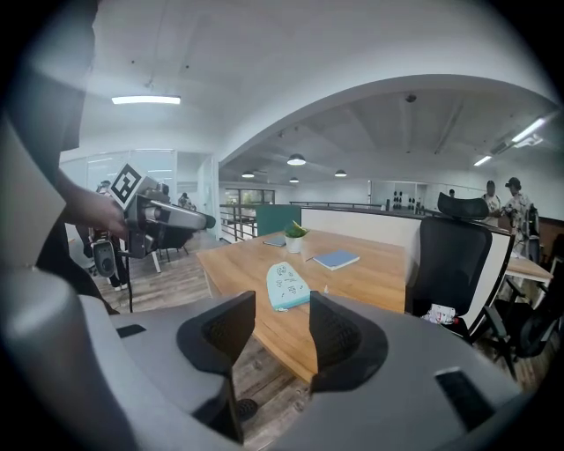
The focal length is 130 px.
The pouch at pixel (286, 286) sits 0.409 m from the camera.
In the real scene, the pouch at pixel (286, 286) and the surface at (334, 193) are separated by 6.215 m, point to point.
From where the picture was taken, the surface at (180, 149) is about 2.346 m away.
The z-distance from the camera to the surface at (324, 262) is 0.619 m.
